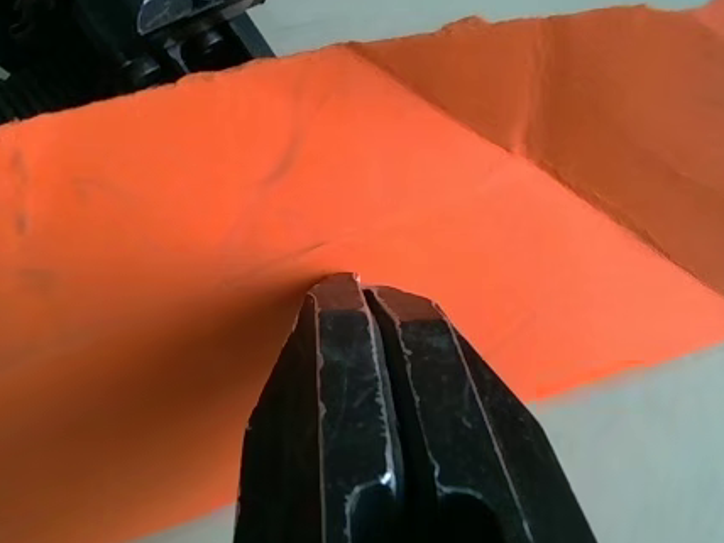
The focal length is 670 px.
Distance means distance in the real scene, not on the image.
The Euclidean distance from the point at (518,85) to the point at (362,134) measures 3.0 cm.
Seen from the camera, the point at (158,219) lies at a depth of 9.2 cm.
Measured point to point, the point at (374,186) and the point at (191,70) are 3.7 cm apart.
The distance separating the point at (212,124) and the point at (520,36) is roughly 5.5 cm.
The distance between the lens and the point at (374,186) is 10.8 cm.
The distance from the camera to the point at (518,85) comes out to 11.3 cm.
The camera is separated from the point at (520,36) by 11.1 cm.
